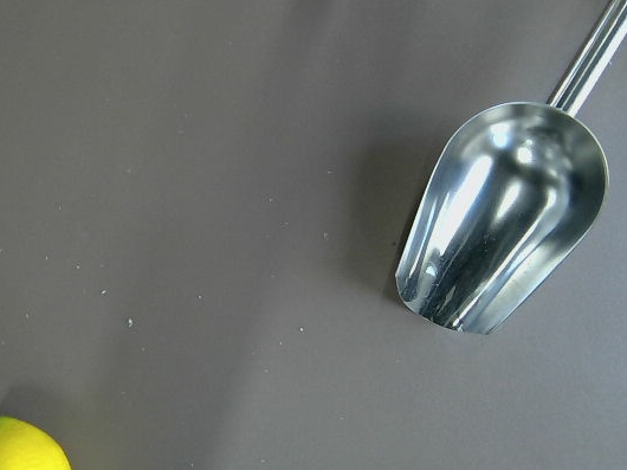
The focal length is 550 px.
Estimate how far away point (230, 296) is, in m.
0.362
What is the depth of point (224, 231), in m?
0.367
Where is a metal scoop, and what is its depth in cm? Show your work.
Position in the image: (514, 195)
Edges: (493, 107), (599, 208)
Apparent size = √((599 − 493)² + (208 − 107)²) = 146 px
Actual size ≈ 8.4 cm
Depth = focal length × actual size / apparent size = 550 × 8.4 / 146 = 31.6 cm
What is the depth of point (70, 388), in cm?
36.1
